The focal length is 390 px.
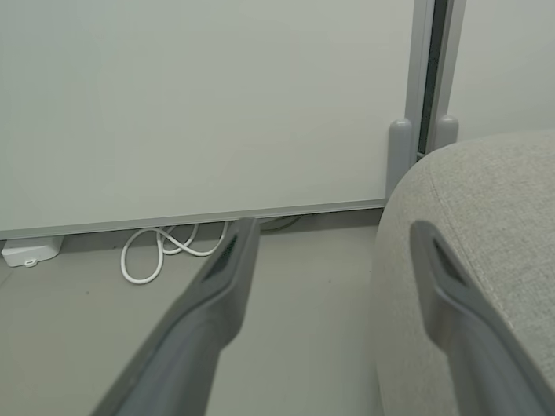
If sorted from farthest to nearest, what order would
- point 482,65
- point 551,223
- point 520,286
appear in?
point 482,65 → point 551,223 → point 520,286

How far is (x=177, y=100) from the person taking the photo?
608 mm

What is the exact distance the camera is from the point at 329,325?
59.1 cm

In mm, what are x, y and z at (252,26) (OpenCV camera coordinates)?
(-34, -251, 541)

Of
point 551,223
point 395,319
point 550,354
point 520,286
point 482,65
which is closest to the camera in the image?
point 550,354

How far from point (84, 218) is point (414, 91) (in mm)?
617

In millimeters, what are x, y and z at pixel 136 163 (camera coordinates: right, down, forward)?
(-231, -73, 675)

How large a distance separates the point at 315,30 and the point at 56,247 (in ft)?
2.126

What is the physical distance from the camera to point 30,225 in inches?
29.83

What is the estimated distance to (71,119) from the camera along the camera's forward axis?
63.3 cm

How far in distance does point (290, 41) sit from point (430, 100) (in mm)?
242

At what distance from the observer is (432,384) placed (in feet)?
0.702

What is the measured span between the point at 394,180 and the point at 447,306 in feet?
2.073

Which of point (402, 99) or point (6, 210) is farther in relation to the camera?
point (6, 210)

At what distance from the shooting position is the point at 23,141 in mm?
659

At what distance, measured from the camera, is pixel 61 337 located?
64.5 centimetres

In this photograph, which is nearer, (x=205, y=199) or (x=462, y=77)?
(x=462, y=77)

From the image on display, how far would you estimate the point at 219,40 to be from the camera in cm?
55.5

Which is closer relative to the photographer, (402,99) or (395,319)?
(395,319)

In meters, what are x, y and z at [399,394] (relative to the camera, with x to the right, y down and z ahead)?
(0.090, 0.140, 0.274)

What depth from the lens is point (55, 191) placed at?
71.3 centimetres

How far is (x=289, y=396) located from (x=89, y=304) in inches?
15.29

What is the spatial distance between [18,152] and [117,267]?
248 millimetres
